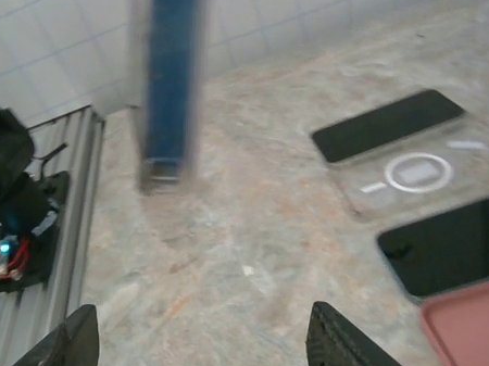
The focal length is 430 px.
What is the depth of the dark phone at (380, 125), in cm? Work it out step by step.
Actual span ≈ 14.4 cm
Edges: (319, 149), (450, 100)
Span in pixels = √((450 − 319)² + (149 − 100)²) = 140 px
Distance = focal length × actual span / span in pixels = 430 × 14.4 / 140 = 44.2 cm
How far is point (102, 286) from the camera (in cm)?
41.6
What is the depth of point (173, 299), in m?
0.37
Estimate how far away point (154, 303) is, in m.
0.38
